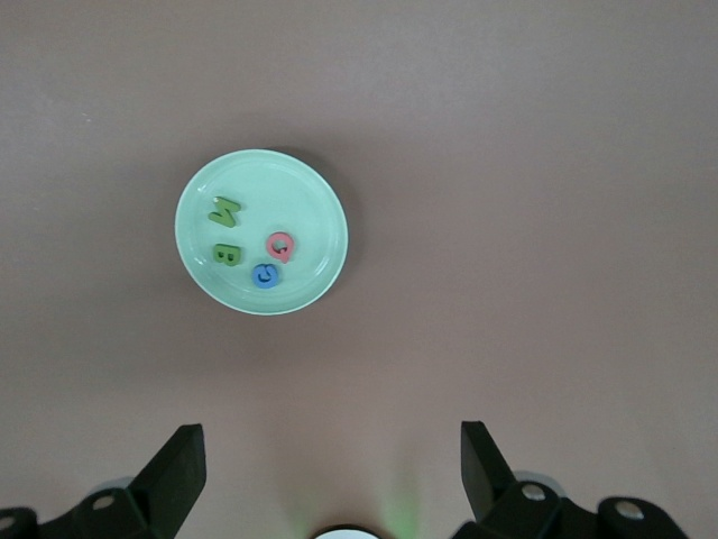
Prompt: In the actual world, pixel (x=405, y=227) is how far from pixel (x=260, y=227)? Roughly is fine. Tell me briefly.
Response: Best guess: 17 cm.

Prompt: how far is it pixel (x=125, y=341) to pixel (x=481, y=37)
Roughly is fine. Tell me briefly.
Response: About 57 cm, straight-line.

Prompt: Find the distance between pixel (x=144, y=91) and the camera. Roughly is fine. Answer in a sentence.
Response: Pixel (x=144, y=91) sits about 47 cm away.

Prompt: depth check: pixel (x=125, y=341) vs pixel (x=71, y=160), which is farther
Answer in a sentence.
Response: Pixel (x=125, y=341) is further.

Prompt: Kindly provide the distance between pixel (x=144, y=91) and pixel (x=259, y=422). Roughly is fine. Tell me briefly.
Response: About 45 cm.

Prompt: What depth would a depth sensor at the camera report for pixel (x=481, y=37)? Roughly is fine. Tell me briefly.
Response: Somewhere near 45 cm.

Prompt: With pixel (x=405, y=227) as zero, what's the depth of pixel (x=259, y=422)? Roughly is fine. Tell me briefly.
Response: By about 10 cm.

Prompt: How far from the camera would you say pixel (x=260, y=227) is? Roughly is fine. Tell me briefly.
Response: Close to 52 cm.

